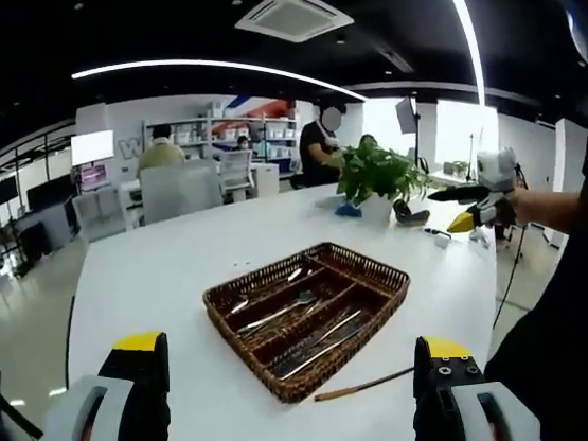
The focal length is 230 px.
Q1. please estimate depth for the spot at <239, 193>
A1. 3.113 m

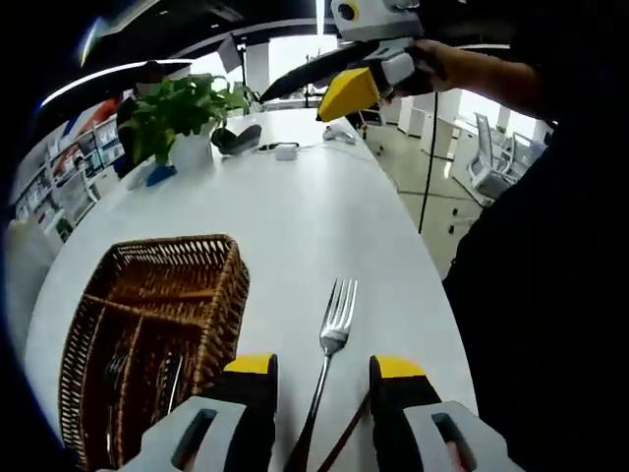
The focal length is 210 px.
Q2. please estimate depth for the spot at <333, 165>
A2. 0.447 m

